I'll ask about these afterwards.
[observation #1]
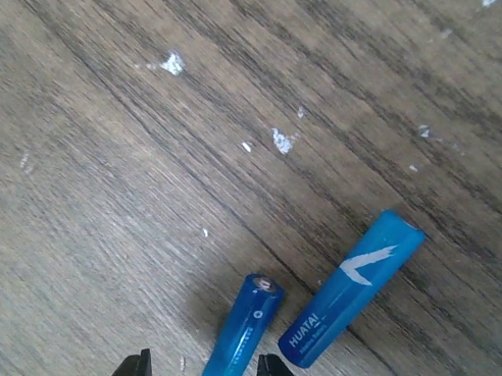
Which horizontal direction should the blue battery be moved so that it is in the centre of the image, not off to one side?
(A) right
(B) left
B
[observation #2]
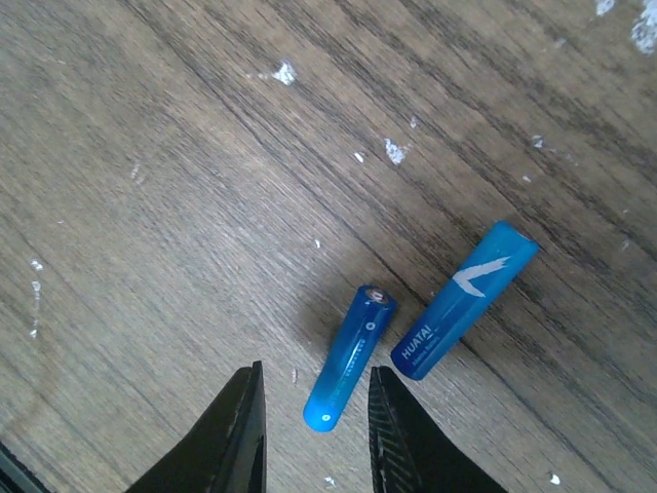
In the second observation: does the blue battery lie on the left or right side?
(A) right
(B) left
A
